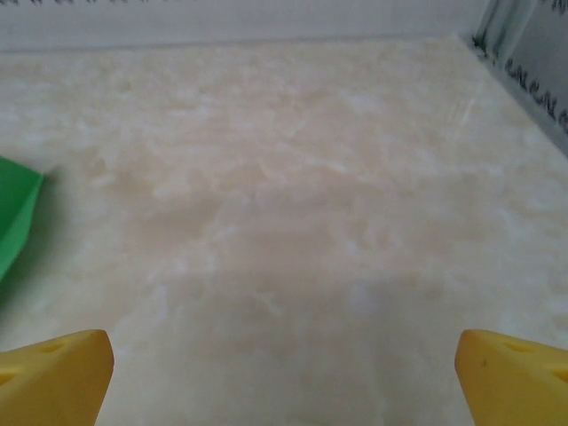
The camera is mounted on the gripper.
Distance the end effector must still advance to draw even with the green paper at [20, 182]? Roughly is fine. 16cm
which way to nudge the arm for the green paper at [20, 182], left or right left
